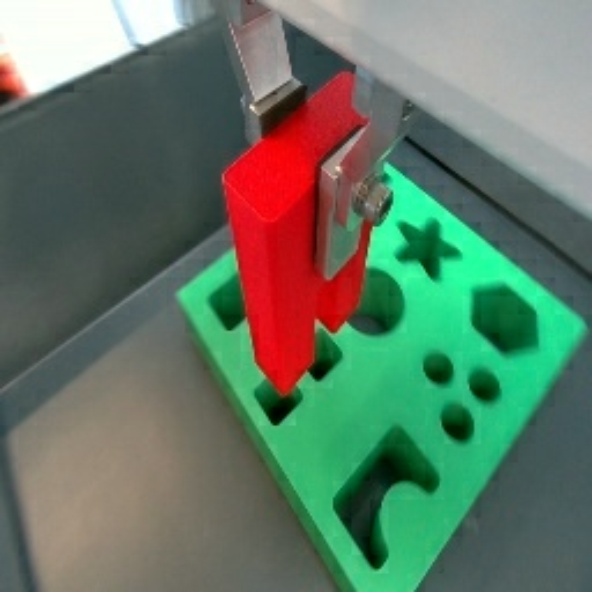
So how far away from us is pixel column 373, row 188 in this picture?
11.9 centimetres

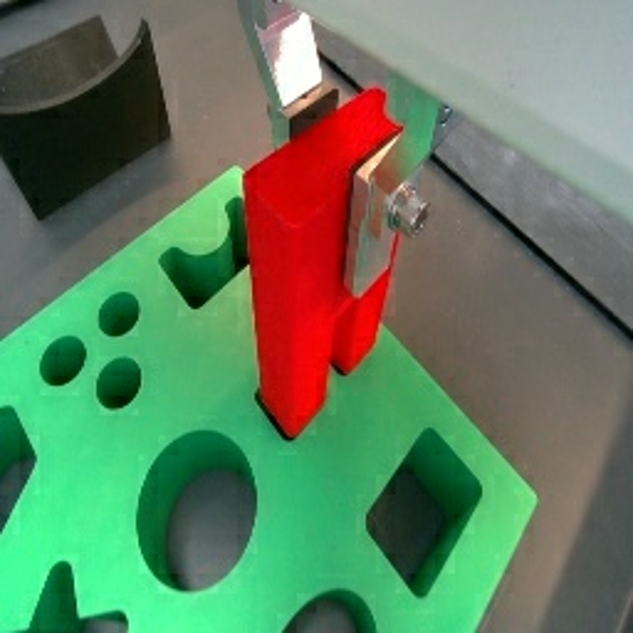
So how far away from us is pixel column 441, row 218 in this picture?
32.1 centimetres

